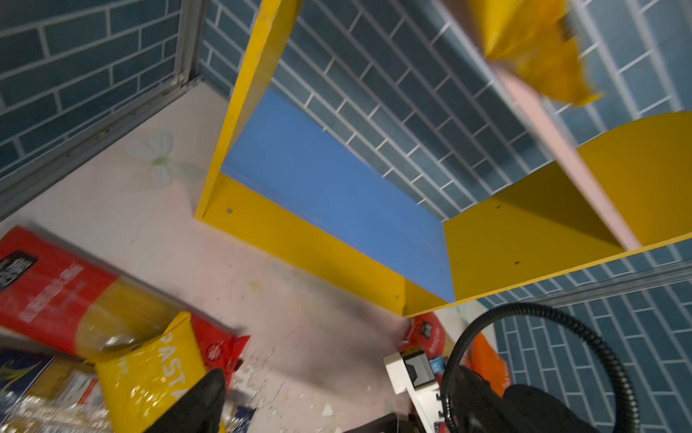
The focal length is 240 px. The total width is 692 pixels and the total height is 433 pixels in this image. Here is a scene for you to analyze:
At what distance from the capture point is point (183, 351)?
27.5 centimetres

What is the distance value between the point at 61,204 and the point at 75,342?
0.574ft

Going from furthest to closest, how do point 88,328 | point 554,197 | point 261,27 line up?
point 554,197
point 88,328
point 261,27

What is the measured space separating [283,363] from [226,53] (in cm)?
58.8

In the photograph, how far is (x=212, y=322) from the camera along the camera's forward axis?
0.362 metres

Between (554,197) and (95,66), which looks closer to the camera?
(95,66)

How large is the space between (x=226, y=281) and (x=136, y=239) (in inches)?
5.30

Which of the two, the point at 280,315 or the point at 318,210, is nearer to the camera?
the point at 318,210

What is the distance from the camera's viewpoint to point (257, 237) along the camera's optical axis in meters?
0.447

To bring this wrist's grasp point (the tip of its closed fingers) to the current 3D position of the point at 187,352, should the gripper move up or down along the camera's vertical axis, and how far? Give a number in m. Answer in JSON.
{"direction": "down", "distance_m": 0.072}

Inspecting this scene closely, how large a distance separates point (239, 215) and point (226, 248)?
0.061 metres

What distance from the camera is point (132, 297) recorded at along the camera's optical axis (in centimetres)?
30.0

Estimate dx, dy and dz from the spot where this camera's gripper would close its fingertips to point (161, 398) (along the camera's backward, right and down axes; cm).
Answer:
(-16.0, -18.3, 10.7)

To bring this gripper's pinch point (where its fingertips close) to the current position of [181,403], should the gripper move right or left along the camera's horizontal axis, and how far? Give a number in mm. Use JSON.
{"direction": "left", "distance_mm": 47}

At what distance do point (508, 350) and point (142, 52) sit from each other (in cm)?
122.6

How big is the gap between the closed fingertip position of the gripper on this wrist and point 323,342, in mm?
385

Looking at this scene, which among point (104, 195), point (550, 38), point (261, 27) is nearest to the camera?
point (550, 38)

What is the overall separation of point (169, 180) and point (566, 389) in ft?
3.565

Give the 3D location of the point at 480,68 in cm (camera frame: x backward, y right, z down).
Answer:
(-43.3, 25.8, -28.1)

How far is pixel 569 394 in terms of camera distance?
2.206 ft

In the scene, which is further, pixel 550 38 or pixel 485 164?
pixel 485 164

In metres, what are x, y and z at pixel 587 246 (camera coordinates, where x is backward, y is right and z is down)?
(-0.364, 0.378, 0.013)

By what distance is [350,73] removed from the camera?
0.487m

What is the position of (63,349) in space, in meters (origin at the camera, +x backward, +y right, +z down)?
(-0.257, -0.290, 0.111)

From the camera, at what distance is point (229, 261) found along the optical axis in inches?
16.18

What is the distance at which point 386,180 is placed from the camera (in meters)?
0.532

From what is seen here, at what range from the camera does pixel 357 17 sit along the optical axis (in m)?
0.424
